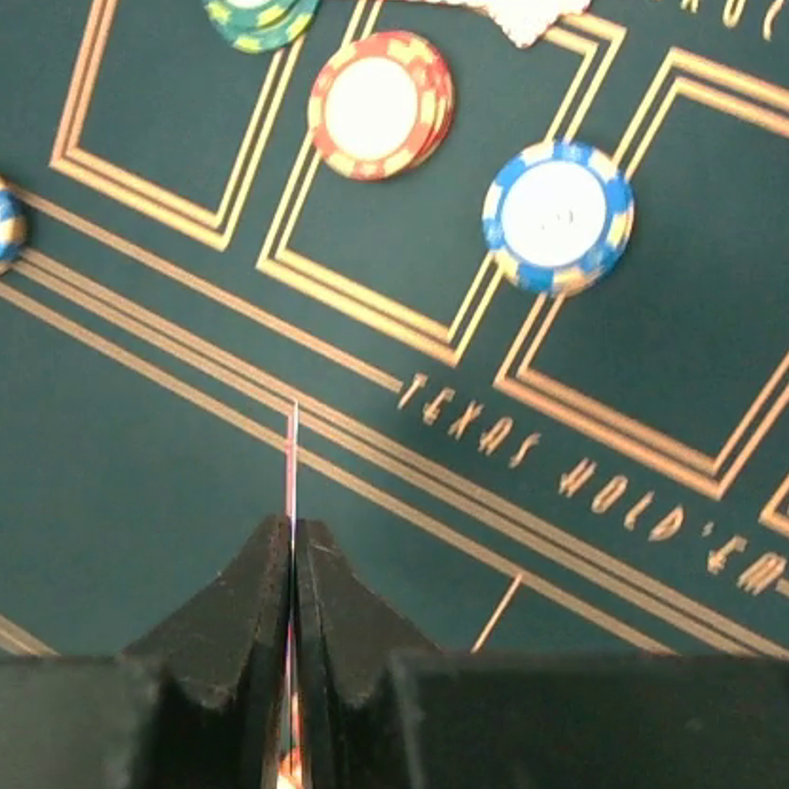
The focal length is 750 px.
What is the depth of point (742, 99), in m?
0.205
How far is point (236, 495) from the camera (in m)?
0.291
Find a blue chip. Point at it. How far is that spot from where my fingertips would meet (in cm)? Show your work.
Where the fingertips would meet: pixel (292, 533), depth ~ 14.9 cm
Blue chip: pixel (558, 203), depth ~ 21.2 cm
Ahead = object depth - fingertip depth = 21.2 - 14.9 = 6.3 cm
Right of the fingertips ~ 7.5 cm
Down from the fingertips ~ -8.6 cm
Total distance = sqrt(ahead**2 + right**2 + down**2) = sqrt(6.3**2 + 7.5**2 + (-8.6)**2) = 13.0 cm
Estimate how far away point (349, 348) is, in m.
0.261
